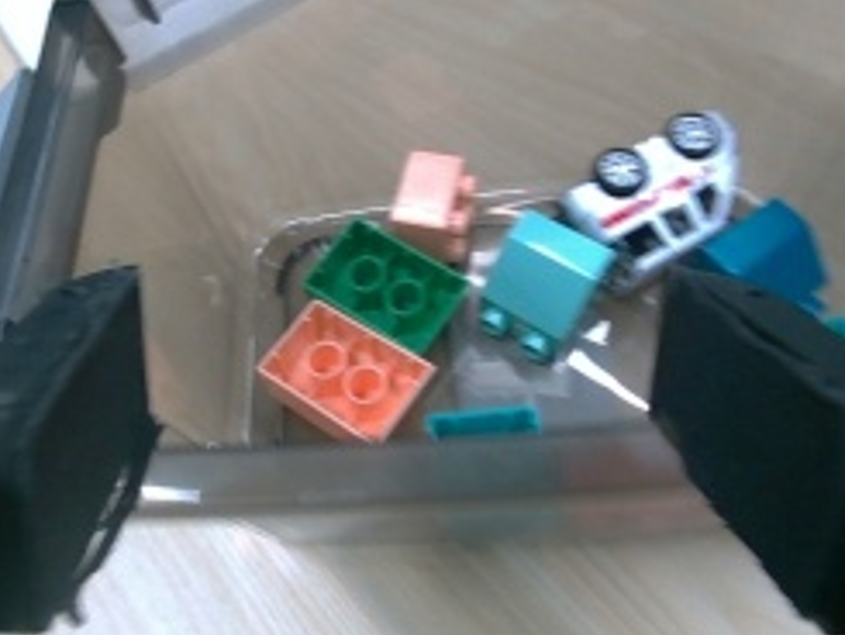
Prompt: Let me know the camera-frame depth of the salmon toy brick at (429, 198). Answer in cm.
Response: From the lens, the salmon toy brick at (429, 198) is about 25.6 cm away.

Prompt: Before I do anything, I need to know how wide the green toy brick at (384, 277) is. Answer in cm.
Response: From the image, the width of the green toy brick at (384, 277) is estimated at 3.0 cm.

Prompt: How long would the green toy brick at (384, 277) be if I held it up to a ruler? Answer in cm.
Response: The longest side of the green toy brick at (384, 277) is approximately 4.9 cm.

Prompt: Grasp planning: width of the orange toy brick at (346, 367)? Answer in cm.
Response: The real width of the orange toy brick at (346, 367) is roughly 3.3 cm.

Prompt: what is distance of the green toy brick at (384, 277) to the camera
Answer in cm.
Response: The picture puts the green toy brick at (384, 277) at a depth of 25.4 cm.

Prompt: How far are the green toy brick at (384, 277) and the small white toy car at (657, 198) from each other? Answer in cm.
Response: The distance from the green toy brick at (384, 277) to the small white toy car is 9.0 cm.

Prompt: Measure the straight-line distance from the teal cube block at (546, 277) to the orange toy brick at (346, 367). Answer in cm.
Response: The Euclidean distance from the teal cube block at (546, 277) to the orange toy brick at (346, 367) measures 6.9 cm.

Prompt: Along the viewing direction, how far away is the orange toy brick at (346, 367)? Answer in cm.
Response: Seen from the camera, the orange toy brick at (346, 367) lies at a depth of 24.0 cm.

